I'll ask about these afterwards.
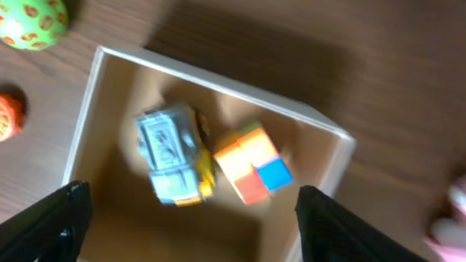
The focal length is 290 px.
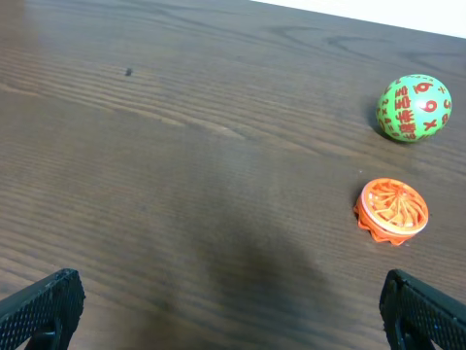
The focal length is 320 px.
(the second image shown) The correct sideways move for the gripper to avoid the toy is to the left.
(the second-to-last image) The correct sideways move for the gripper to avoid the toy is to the right.
